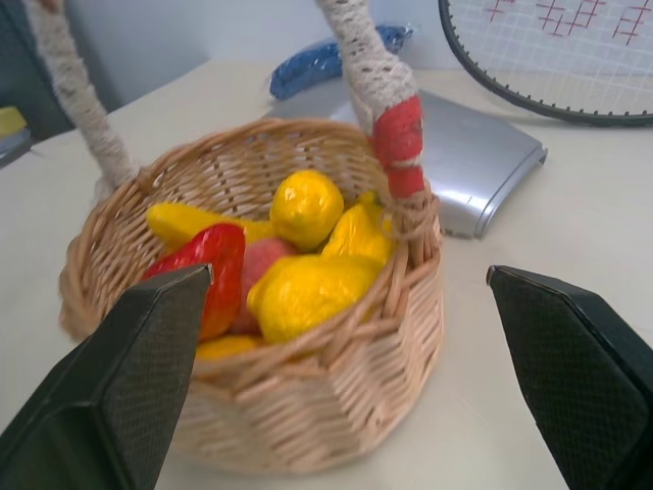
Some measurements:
1. How far off is the surface at (468,196) from whoever took this picture? Measure in centimeters.
32.2 cm
2. Looking at this photo, is the surface at (195,209) farther from the camera than the surface at (97,379)?
Yep
3. Check if the surface at (182,336) is closer to camera than the surface at (423,432).
Yep
4. From this vantage point, how far off is the surface at (411,151)? Measure in centimeters.
15.0 cm
5. Give the 3D distance separating the surface at (111,282) and the surface at (97,379). Measure in centimeters.
19.2 cm
6. From where this photo was taken, how far away is the surface at (111,282)? Measure in centimeters.
22.8 cm
